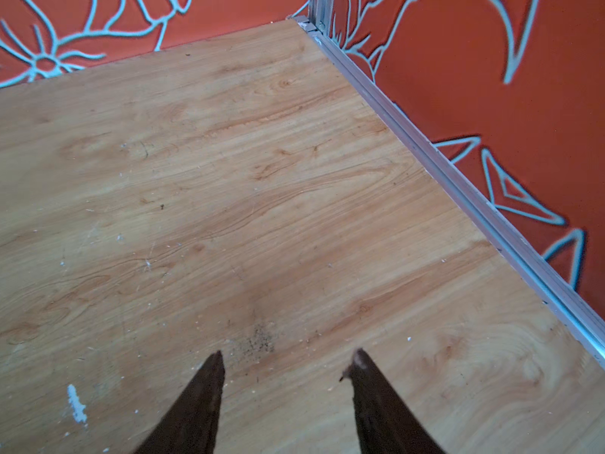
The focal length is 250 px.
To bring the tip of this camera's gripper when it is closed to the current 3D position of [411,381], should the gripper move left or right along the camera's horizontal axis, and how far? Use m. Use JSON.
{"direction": "right", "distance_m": 0.089}

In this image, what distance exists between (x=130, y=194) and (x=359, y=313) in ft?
0.842

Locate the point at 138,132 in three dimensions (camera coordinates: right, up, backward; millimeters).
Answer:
(-205, 110, -302)

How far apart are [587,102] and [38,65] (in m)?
0.664

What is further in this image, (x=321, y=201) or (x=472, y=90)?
(x=472, y=90)

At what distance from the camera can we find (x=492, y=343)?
0.715 feet

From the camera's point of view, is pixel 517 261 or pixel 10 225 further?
pixel 517 261

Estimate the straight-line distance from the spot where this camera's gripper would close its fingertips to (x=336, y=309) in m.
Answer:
0.133

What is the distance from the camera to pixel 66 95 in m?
0.325

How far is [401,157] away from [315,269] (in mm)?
169

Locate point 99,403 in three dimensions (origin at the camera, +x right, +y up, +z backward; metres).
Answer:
(-0.149, -0.121, -0.181)

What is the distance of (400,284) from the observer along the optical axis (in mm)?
235

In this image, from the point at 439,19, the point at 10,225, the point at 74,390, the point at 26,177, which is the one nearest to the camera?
the point at 74,390

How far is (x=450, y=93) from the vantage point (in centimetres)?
33.2

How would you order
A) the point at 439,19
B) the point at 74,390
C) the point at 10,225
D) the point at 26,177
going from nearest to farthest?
the point at 74,390 < the point at 10,225 < the point at 26,177 < the point at 439,19

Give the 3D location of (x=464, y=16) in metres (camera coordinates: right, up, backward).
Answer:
(0.178, 0.218, -0.286)

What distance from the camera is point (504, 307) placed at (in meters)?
0.232

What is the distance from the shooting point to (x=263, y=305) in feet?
0.720

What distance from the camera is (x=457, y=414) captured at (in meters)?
0.195

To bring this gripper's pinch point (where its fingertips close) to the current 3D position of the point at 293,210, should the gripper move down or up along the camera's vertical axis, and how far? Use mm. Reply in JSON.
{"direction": "up", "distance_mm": 64}

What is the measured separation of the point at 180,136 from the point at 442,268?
318 mm

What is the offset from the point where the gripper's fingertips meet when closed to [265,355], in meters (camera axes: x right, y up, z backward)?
(-0.023, -0.047, -0.107)

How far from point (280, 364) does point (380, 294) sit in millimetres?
101

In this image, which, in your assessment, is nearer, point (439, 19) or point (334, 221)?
point (334, 221)

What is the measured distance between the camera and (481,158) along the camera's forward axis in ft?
1.081

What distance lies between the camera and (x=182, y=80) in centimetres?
35.0

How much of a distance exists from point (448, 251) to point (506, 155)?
146mm
